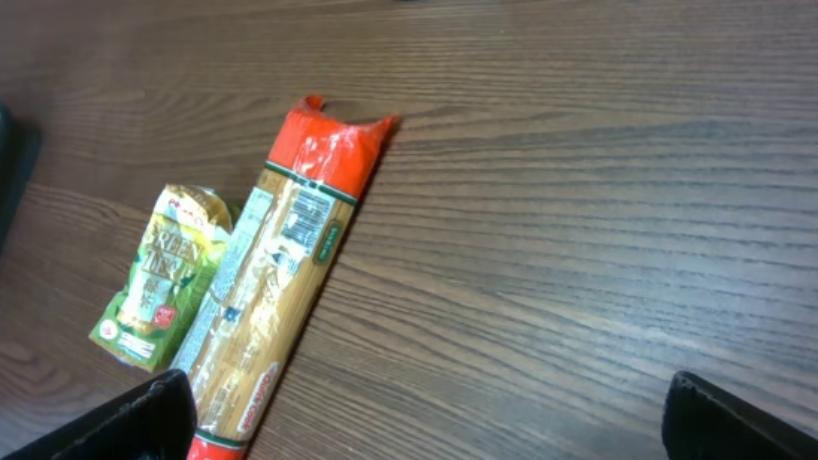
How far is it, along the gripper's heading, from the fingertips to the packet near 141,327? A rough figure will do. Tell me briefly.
21 cm.
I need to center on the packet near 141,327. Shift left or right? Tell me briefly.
I'm going with left.
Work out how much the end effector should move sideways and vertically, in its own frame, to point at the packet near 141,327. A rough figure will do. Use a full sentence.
It's 21 cm to the left and 14 cm down in the gripper's frame.
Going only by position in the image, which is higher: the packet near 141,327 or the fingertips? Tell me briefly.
The packet near 141,327 is higher in the image.
